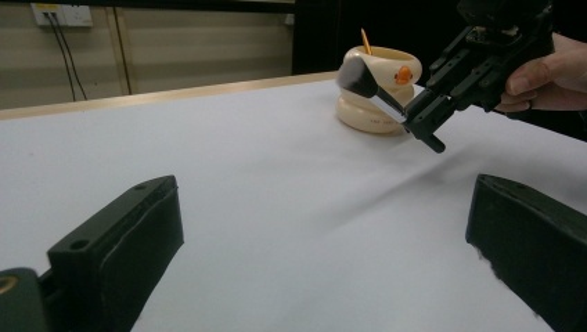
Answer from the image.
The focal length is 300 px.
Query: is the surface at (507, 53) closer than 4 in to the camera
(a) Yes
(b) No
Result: b
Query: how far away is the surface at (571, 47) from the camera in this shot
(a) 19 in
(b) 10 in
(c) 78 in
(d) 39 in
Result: b
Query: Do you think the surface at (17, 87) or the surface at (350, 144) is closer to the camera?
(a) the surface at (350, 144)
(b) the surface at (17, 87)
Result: a
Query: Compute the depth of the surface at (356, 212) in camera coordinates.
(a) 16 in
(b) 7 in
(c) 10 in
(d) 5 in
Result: c
